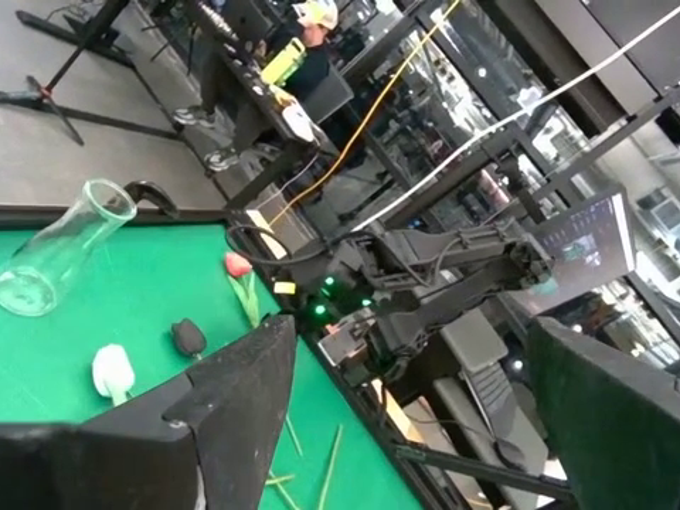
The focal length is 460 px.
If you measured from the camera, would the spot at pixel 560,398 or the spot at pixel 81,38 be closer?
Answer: the spot at pixel 560,398
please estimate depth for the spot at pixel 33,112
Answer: ~2272 millimeters
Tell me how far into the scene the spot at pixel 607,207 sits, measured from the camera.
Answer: ~976 millimeters
